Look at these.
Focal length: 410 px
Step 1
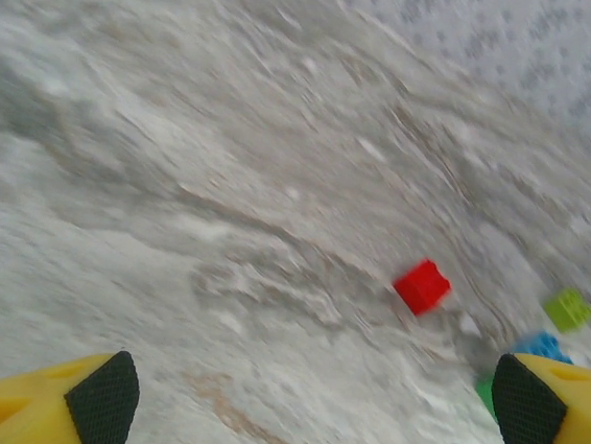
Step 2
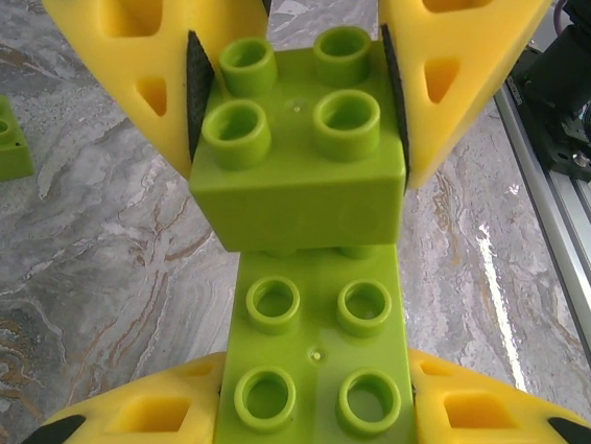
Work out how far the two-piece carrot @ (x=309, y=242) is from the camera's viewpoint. 7.1 centimeters
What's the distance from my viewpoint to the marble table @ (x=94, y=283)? 16.9 centimeters
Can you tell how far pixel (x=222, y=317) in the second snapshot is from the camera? 17.8 centimeters
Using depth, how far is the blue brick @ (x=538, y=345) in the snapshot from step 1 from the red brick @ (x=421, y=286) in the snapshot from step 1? 8.3 centimeters
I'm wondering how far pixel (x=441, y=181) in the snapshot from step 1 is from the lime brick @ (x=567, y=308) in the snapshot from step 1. 16.7 centimeters
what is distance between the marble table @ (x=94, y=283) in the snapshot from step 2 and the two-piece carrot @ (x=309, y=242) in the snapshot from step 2 13.1 centimeters
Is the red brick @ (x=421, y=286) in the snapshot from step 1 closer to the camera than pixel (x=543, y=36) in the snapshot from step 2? Yes
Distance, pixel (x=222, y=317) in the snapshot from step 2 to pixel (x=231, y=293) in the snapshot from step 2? 1.2 centimeters
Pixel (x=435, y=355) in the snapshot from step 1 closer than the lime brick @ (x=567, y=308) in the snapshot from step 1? Yes
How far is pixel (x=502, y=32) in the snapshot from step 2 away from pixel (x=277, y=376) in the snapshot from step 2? 6.0 centimeters
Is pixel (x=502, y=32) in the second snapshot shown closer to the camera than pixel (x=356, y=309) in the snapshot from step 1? Yes
